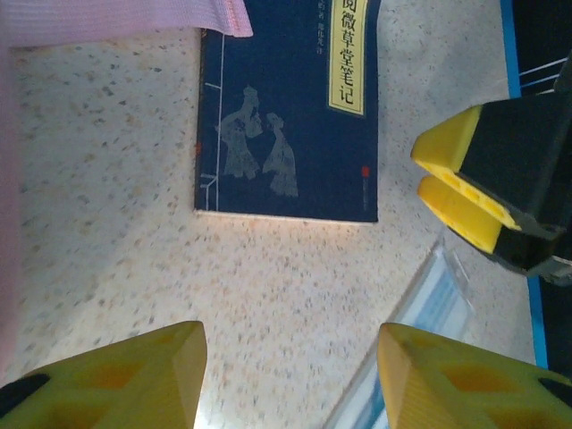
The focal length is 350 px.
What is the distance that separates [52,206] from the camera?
144 millimetres

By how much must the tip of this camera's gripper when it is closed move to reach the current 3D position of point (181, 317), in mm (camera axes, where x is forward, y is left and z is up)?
(81, 53, -18)

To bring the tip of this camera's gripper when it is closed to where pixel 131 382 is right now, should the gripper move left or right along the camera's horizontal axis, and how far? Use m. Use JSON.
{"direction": "left", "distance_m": 0.029}

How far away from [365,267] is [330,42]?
0.16 meters

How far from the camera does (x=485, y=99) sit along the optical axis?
415mm

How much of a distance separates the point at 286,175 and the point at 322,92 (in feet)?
0.21

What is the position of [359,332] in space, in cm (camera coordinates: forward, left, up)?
(25.0, -5.3, -8.5)

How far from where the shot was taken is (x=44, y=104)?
145 millimetres

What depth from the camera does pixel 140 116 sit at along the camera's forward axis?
169mm

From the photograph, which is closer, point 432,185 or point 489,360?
point 489,360

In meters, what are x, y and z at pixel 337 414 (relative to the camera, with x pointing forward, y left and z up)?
(0.229, -0.034, -0.133)

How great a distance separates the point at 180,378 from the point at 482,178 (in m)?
0.14

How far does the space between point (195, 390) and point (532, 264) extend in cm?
19.8

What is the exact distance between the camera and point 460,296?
33.9cm

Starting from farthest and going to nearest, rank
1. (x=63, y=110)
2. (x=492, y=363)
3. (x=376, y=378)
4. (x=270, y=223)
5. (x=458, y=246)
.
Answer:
1. (x=458, y=246)
2. (x=376, y=378)
3. (x=270, y=223)
4. (x=63, y=110)
5. (x=492, y=363)

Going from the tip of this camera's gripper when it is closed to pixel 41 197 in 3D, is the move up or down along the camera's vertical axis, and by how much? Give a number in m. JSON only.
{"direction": "up", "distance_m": 0.041}

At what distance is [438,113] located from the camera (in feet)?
1.12

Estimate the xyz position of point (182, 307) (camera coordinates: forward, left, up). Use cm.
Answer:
(17.4, 5.2, -4.7)

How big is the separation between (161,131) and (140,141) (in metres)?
0.01

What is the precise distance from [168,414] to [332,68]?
0.727ft

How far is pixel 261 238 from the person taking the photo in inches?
8.11

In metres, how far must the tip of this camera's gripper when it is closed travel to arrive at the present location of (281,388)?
0.13

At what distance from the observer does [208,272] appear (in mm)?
184

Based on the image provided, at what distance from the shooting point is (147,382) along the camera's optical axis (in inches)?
2.42

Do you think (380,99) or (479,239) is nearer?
(479,239)

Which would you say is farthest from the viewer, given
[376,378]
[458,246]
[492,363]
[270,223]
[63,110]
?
[458,246]

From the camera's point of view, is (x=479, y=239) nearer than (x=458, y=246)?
Yes
